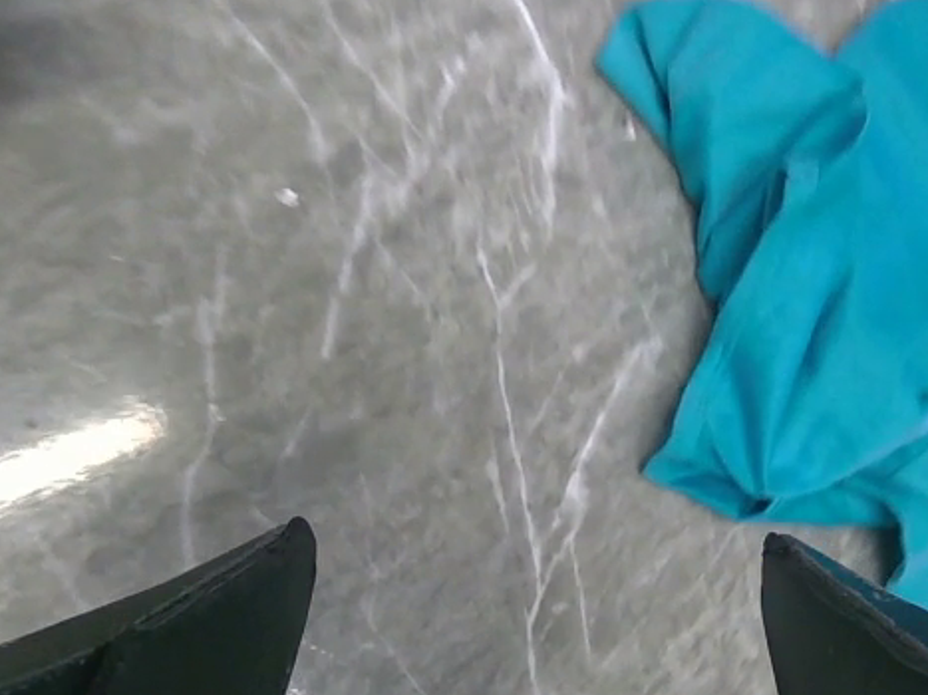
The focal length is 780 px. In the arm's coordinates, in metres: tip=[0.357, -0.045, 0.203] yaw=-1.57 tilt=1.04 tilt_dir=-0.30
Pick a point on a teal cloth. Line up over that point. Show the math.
Teal cloth: at (857, 181)
Where the gripper would land: (341, 531)
Offset right in the image ~ 0.247 m
Offset up in the image ~ 0.185 m
Image right, in the arm's axes = (cos(yaw), sin(yaw)) = (cos(-1.57), sin(-1.57)) = (0.001, -1.000)
Image up, in the arm's axes = (-sin(yaw), cos(yaw)) = (1.000, 0.001)
Move = offset right * image right + offset up * image up = 0.247 * (0.001, -1.000) + 0.185 * (1.000, 0.001) = (0.185, -0.247) m
Target = tip + move = (0.357, -0.045) + (0.185, -0.247) = (0.542, -0.292) m
Length of the move = sqrt(0.185**2 + (-0.247)**2) = 0.309 m
Lined up to begin with (within 0.02 m)? 0.309 >= 0.02, so no
